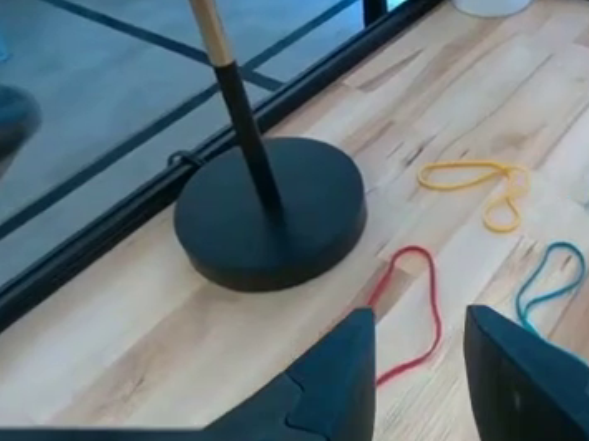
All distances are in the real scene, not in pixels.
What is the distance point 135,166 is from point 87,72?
85.2 centimetres

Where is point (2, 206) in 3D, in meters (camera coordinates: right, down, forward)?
(-1.004, -0.047, 2.036)

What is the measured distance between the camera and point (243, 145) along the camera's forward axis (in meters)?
0.399

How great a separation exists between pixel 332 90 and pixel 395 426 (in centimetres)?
37.6

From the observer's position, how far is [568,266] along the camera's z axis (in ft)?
1.191

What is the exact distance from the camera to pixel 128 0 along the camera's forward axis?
318.0 centimetres

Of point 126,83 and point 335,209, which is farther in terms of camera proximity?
point 126,83

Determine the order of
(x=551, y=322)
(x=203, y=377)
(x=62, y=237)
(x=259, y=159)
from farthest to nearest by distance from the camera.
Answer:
1. (x=62, y=237)
2. (x=259, y=159)
3. (x=203, y=377)
4. (x=551, y=322)

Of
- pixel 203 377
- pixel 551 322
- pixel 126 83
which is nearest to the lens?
pixel 551 322

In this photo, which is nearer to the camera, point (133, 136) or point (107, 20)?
point (133, 136)

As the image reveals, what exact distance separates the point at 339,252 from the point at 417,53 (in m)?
0.309

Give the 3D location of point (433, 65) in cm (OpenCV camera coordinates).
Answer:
(15.4, -17.0, 57.9)

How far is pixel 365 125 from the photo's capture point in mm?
526

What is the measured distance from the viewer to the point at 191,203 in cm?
45.3

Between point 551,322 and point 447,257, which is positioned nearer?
point 551,322

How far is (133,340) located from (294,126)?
258 millimetres

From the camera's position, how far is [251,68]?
2.421m

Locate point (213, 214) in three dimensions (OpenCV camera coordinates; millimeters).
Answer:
(-62, -4, 438)

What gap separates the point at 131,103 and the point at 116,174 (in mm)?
463

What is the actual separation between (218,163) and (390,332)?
0.720ft

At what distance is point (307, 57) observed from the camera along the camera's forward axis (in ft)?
7.899

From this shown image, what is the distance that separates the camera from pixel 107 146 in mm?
2175

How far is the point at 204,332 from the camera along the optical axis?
393 millimetres
